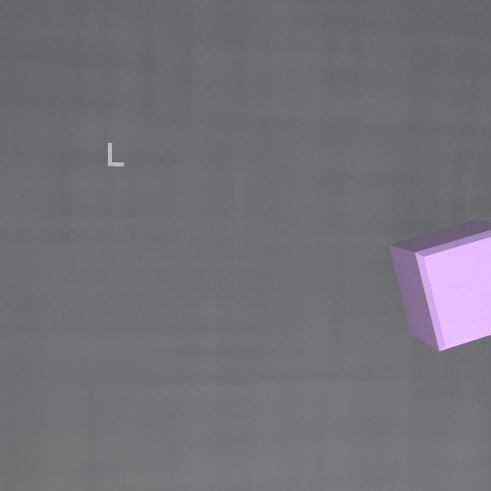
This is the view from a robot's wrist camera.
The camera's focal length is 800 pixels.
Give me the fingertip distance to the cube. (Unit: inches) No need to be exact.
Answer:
2
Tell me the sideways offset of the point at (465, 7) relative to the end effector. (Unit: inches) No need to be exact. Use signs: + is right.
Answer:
1
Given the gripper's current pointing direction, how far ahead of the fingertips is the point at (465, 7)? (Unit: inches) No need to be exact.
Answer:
3
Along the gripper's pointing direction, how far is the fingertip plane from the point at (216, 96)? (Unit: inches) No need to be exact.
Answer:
2
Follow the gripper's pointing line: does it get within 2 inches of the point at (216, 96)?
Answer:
Yes
